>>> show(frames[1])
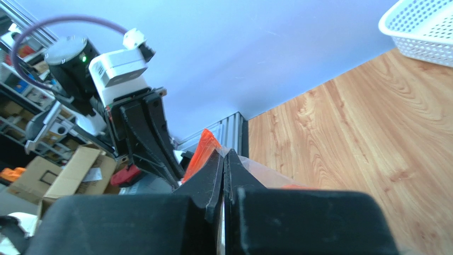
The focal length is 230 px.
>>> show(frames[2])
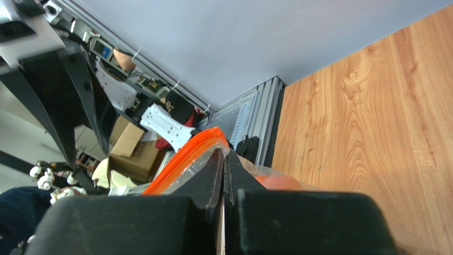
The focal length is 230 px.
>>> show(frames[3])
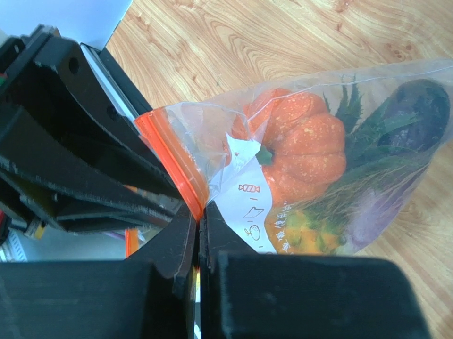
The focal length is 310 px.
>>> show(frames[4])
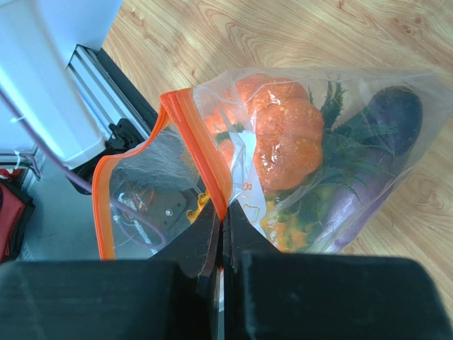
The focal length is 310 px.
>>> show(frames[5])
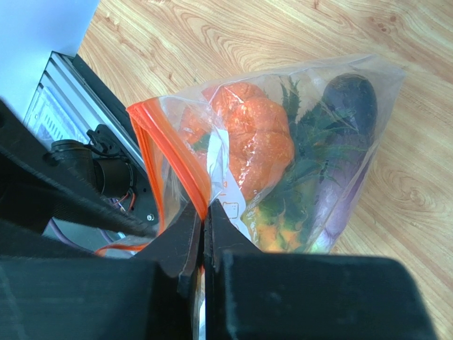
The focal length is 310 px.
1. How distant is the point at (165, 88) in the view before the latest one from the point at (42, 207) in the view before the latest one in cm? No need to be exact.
44 centimeters
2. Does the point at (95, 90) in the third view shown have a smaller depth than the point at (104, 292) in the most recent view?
no
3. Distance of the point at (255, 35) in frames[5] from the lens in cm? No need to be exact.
37 centimeters
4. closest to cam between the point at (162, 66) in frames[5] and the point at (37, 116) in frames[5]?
the point at (162, 66) in frames[5]
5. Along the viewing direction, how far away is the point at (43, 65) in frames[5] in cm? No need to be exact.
58 centimeters
